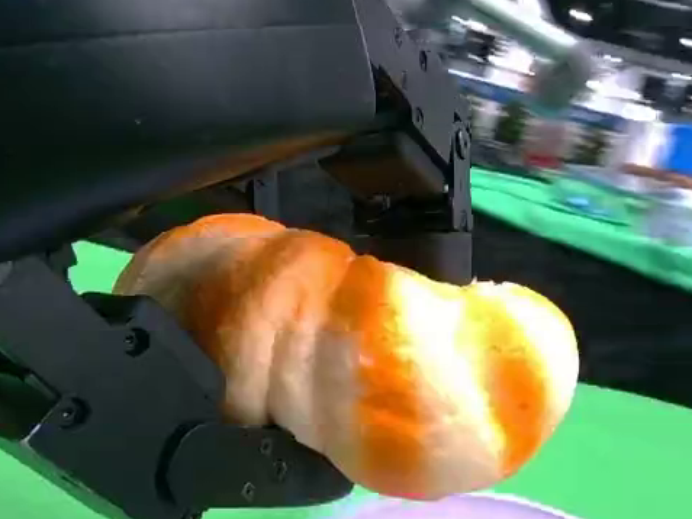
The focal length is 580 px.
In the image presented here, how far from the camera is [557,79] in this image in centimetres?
147.3

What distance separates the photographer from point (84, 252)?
523 millimetres

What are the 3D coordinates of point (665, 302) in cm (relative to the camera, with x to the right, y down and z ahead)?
(45.4, 6.1, 77.8)

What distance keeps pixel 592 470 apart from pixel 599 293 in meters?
0.519

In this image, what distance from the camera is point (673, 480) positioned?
1.112 feet

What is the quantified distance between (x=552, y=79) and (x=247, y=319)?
1566 millimetres

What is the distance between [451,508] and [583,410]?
0.213 metres

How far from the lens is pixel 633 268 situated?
0.778 m

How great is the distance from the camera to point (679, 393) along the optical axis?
794mm

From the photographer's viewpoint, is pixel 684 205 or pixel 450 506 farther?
pixel 684 205

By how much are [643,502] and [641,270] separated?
0.538 meters

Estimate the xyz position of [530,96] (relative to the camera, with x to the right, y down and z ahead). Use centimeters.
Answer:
(50.9, -45.3, 156.6)

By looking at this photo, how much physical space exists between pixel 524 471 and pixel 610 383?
22.74 inches

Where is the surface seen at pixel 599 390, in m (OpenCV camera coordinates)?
(0.211, 0.110, 0.457)

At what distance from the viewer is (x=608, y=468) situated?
0.338 m

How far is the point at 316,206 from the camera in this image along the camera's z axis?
3.032 ft

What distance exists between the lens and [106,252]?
0.537 meters

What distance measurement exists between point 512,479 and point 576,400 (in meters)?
0.145

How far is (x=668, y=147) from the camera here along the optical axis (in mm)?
859
